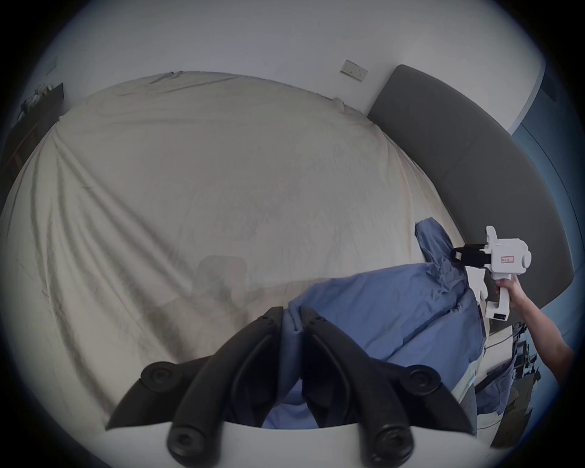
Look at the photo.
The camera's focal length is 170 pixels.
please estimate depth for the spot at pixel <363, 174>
39.8 centimeters
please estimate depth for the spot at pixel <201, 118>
31.4 centimeters
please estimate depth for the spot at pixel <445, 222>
49.0 centimeters
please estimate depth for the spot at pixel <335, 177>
34.3 centimeters
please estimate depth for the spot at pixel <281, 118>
42.9 centimeters
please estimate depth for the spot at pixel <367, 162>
45.5 centimeters
